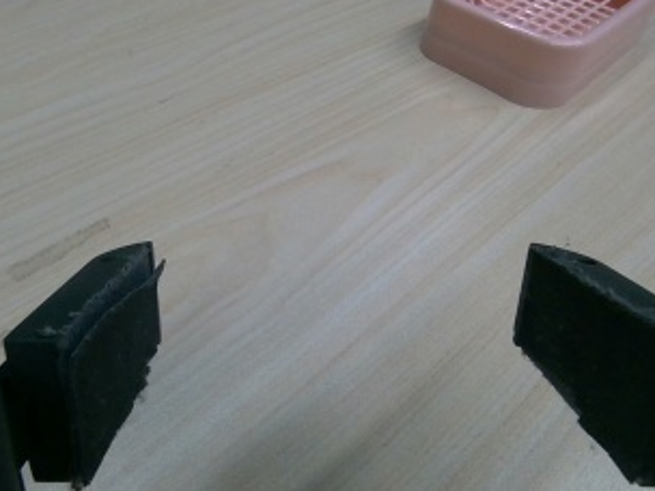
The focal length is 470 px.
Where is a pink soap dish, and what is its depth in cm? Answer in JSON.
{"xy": [526, 35], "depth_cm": 21.8}
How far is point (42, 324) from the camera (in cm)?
6.7
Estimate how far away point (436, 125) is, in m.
0.226
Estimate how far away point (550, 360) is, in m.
0.086
